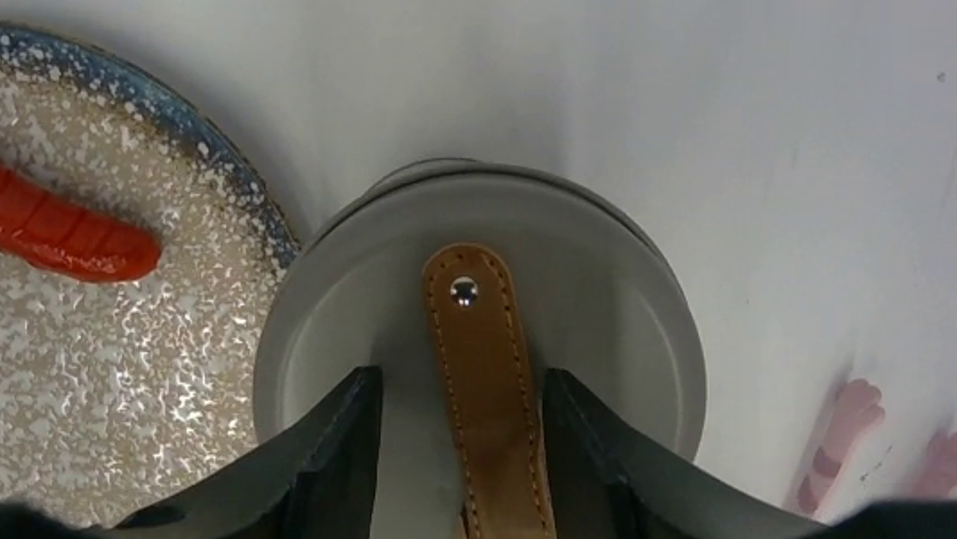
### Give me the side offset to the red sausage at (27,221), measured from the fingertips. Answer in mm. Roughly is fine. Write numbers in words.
Left: one hundred sixty-seven millimetres

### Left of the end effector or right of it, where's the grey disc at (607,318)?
Right

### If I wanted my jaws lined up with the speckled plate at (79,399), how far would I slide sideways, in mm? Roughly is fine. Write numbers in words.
Left: one hundred seventy-one millimetres

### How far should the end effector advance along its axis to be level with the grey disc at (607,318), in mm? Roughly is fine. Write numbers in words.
Fourteen millimetres

